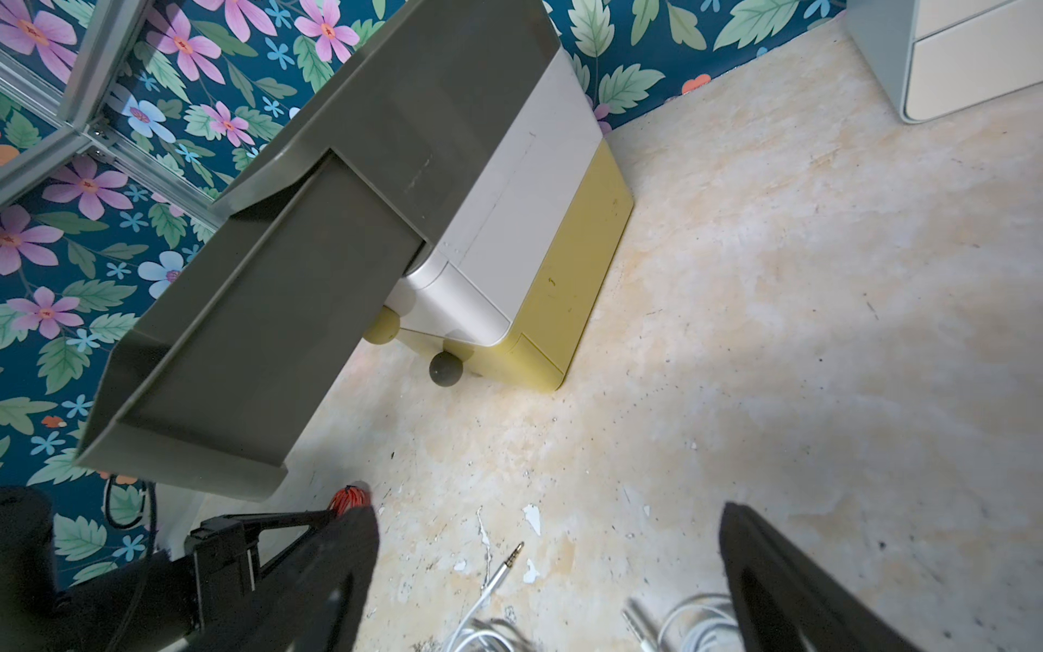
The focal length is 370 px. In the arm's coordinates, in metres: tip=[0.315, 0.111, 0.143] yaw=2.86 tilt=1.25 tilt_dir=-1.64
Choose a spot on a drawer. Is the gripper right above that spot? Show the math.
Drawer: at (954, 69)
Where the gripper would land: (688, 594)
Error right in the image ≈ 0.225 m
Error up in the image ≈ 0.224 m
Image right, in the arm's axes = (cos(yaw), sin(yaw)) = (cos(2.86), sin(2.86)) = (-0.961, 0.278)
Image up, in the arm's axes = (-sin(yaw), cos(yaw)) = (-0.278, -0.961)
Move = error right × image right + error up × image up = 0.225 × (-0.961, 0.278) + 0.224 × (-0.278, -0.961) = (-0.278, -0.153) m
New position = tip + move = (0.315, 0.111) + (-0.278, -0.153) = (0.037, -0.042) m
Distance to move = √((-0.278)² + (-0.153)²) = 0.317 m
Lined up (within 0.02 m)? 0.317 ≥ 0.02, so no
